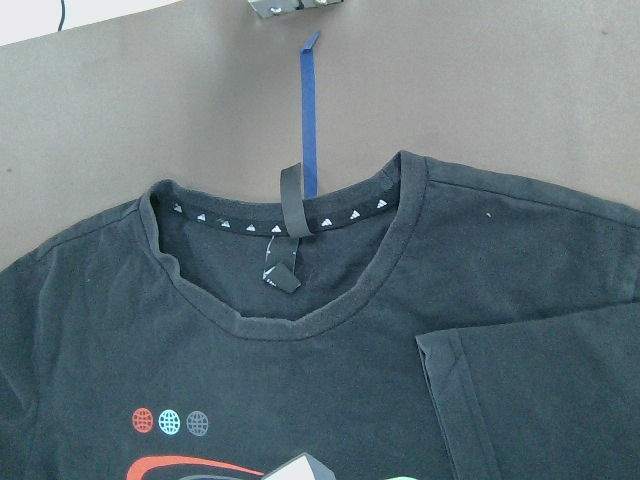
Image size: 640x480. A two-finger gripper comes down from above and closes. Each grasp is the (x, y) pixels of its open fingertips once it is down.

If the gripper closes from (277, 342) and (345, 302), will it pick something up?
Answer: No

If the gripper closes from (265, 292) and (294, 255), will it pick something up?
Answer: Yes

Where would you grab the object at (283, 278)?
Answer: [[251, 299], [314, 253]]

